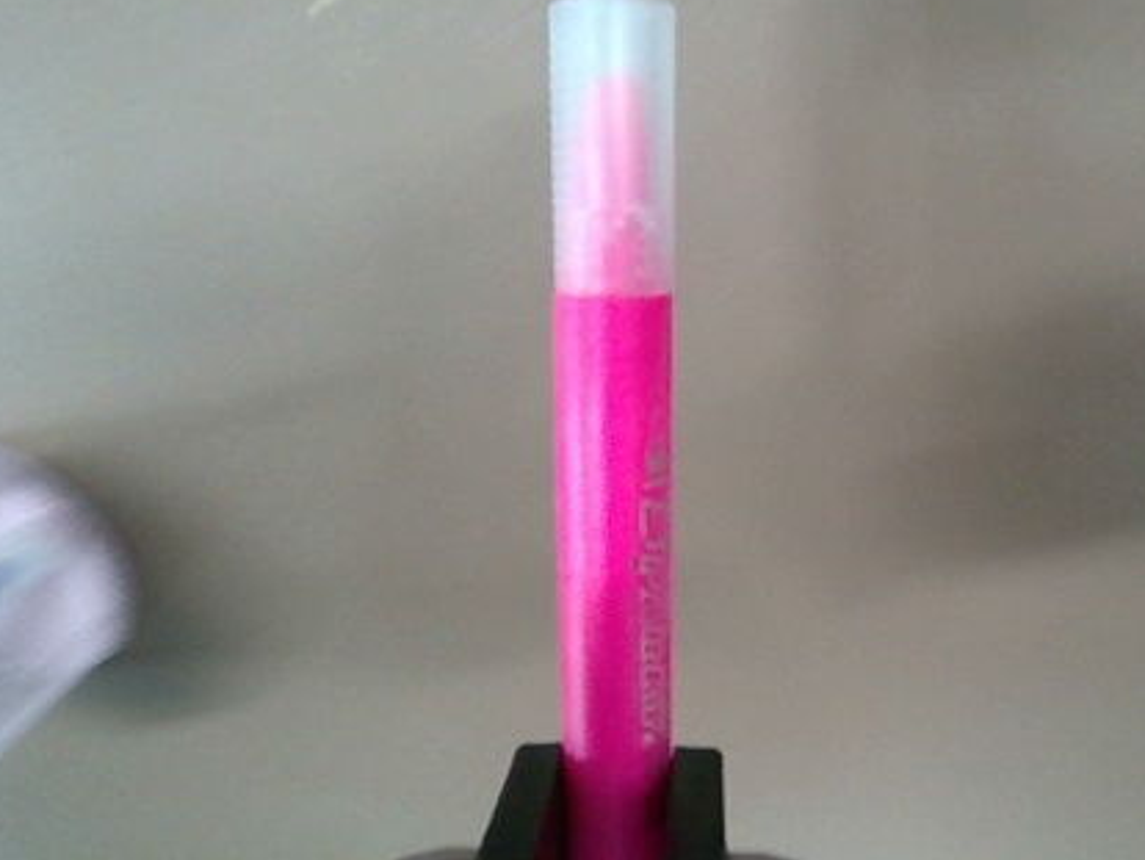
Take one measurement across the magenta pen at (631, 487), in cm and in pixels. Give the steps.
Real span ≈ 1.5 cm
Opposite edges: (557, 487), (673, 488)
Apparent span = sqrt((673 - 557)^2 + (488 - 487)^2) = 116 px
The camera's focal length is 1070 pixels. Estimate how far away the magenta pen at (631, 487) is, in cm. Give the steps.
Distance from the camera = focal length * real span / apparent span = 1070 * 1.5 / 116 = 13.8 cm
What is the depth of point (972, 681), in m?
0.27
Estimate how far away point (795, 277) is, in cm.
22.7
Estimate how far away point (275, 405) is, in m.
0.27
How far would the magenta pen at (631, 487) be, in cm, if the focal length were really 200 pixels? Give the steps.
Distance from the camera = focal length * real span / apparent span = 200 * 1.5 / 116 = 2.6 cm
